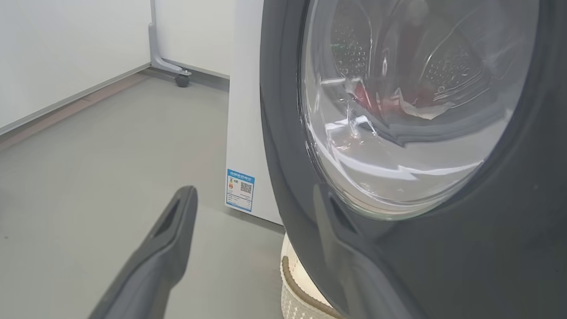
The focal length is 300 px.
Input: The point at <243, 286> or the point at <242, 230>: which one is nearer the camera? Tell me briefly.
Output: The closer one is the point at <243, 286>.
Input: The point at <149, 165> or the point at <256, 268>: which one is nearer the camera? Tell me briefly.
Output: The closer one is the point at <256, 268>.
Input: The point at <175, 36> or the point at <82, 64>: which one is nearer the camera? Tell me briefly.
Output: The closer one is the point at <82, 64>.
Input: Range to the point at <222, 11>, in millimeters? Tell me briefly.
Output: Roughly 1008 mm from the viewpoint.
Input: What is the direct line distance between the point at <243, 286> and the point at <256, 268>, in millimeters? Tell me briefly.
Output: Roughly 49 mm.
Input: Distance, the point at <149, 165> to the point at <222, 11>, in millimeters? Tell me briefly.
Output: Roughly 612 mm.
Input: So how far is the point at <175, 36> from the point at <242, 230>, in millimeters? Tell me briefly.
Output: ~838 mm
